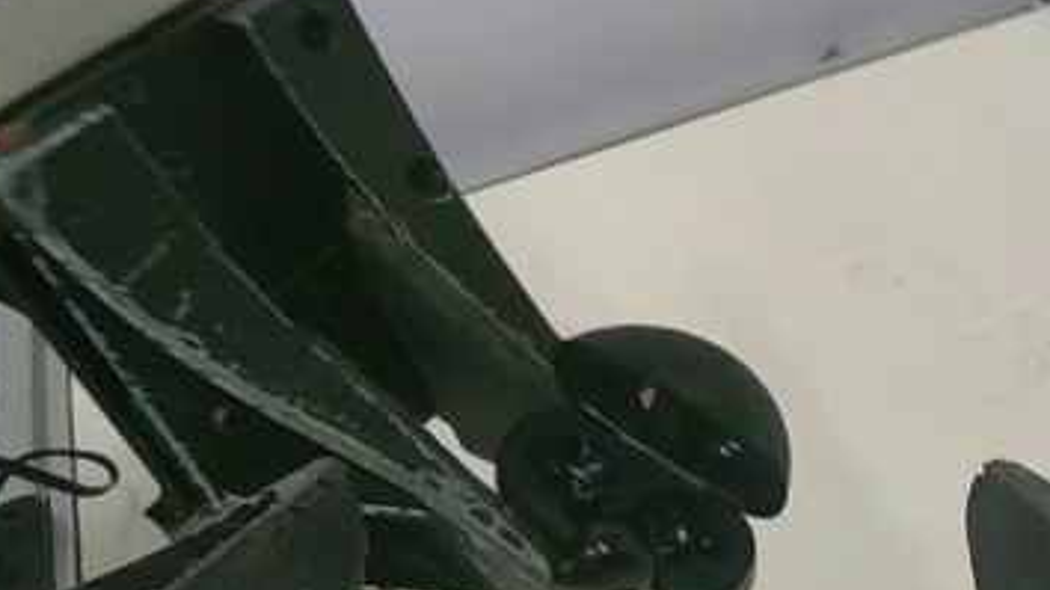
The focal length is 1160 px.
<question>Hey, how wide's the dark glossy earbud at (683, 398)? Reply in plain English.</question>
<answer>Something like 0.8 inches.</answer>
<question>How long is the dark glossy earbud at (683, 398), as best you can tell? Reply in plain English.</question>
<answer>Roughly 1.6 inches at its longest.</answer>
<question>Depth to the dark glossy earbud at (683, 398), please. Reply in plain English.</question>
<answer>That's 7.2 inches.</answer>
